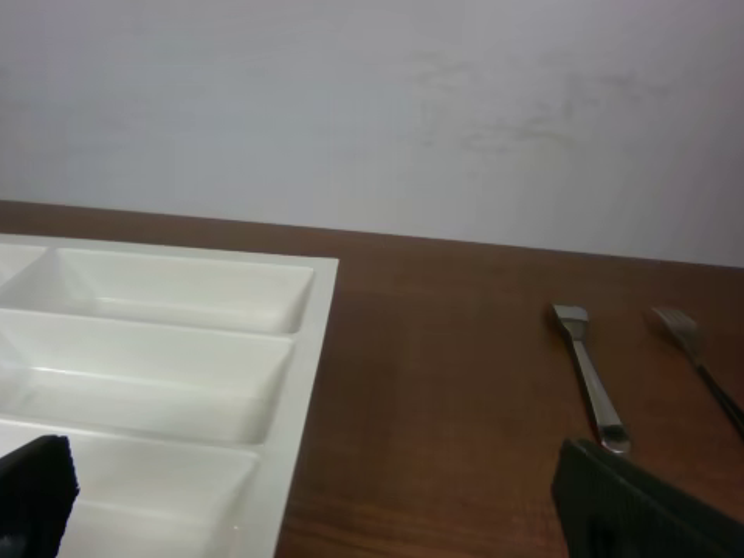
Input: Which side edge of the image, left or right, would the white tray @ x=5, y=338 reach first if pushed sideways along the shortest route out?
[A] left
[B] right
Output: A
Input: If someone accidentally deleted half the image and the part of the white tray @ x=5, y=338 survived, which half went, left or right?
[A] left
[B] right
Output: B
